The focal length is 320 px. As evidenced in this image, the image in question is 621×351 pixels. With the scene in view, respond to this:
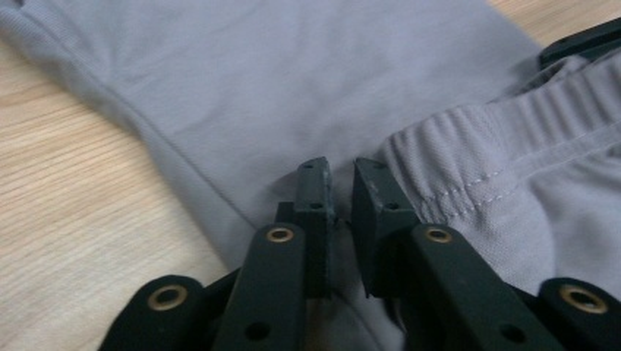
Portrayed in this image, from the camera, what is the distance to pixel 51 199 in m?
0.113

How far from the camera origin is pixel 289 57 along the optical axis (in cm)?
15.3

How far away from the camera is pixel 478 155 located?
103 mm

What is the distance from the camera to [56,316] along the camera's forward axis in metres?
0.096

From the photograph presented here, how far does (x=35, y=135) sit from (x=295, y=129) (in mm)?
102

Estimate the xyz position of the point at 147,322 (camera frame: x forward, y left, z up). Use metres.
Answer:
(0.051, 0.027, -0.024)

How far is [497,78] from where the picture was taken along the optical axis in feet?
0.555

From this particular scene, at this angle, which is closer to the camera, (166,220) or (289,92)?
(166,220)

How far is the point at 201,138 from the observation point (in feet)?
0.377

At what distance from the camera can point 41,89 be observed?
13.5cm

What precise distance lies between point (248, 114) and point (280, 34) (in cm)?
5.8

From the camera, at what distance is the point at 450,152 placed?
4.05 inches

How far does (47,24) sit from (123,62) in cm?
4.4

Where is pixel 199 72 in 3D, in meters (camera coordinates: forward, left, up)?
(0.134, 0.047, 0.044)

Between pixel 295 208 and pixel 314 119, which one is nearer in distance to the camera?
pixel 295 208

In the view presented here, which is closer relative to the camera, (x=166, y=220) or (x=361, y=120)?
(x=166, y=220)

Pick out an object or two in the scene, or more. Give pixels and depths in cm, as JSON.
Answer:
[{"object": "elastic waistband", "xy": [504, 139], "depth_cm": 12.3}]

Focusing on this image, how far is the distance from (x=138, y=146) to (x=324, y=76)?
8.6 centimetres
